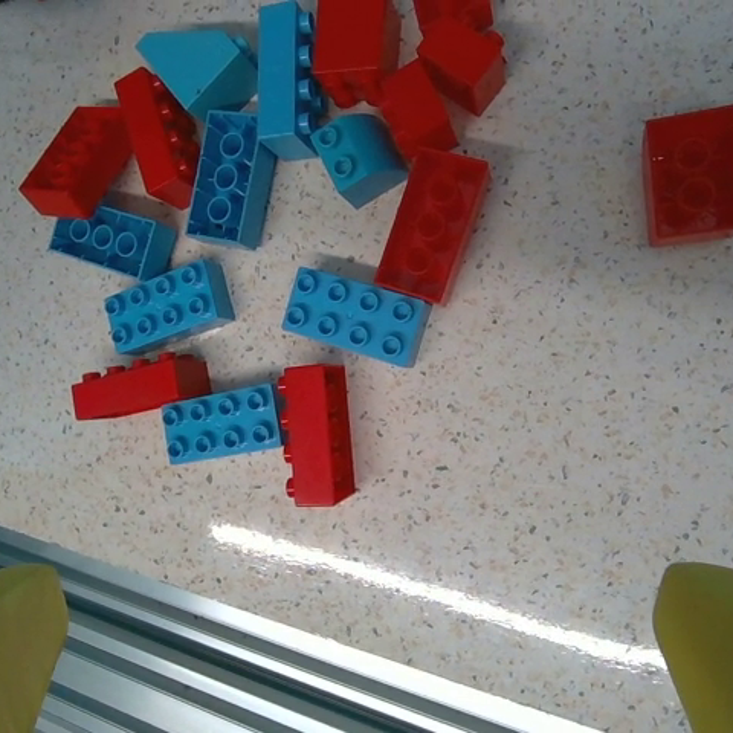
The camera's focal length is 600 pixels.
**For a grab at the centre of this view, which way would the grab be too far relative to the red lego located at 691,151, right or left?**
Left.

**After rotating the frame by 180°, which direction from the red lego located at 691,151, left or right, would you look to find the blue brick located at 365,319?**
Right.

